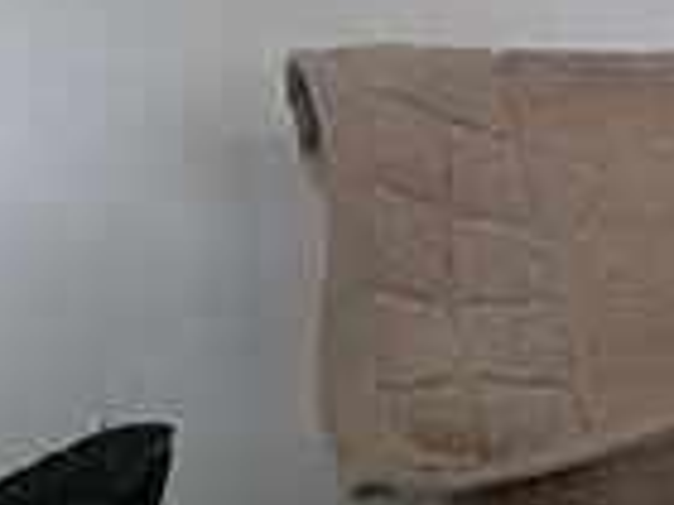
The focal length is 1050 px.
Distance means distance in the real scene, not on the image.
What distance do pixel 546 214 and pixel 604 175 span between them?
0.028 metres

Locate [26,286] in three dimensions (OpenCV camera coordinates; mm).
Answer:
(-73, 7, 283)

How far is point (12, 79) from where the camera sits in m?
0.321

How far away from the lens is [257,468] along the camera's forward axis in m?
0.262

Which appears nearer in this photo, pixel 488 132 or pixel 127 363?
pixel 127 363

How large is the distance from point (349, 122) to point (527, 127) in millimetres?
62

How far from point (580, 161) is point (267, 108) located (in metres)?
0.098

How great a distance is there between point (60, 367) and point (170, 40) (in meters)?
0.117

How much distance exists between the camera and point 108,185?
0.303m

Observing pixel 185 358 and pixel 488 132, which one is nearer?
pixel 185 358

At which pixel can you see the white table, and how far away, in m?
[2, 185], 0.299 m

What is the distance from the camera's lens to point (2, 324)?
10.84 inches

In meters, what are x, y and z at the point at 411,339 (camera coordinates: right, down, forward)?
(0.020, 0.022, 0.273)

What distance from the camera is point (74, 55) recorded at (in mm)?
330

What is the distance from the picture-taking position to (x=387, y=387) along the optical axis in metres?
0.263

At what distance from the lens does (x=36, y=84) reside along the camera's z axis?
32.1cm

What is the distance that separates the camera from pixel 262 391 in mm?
274
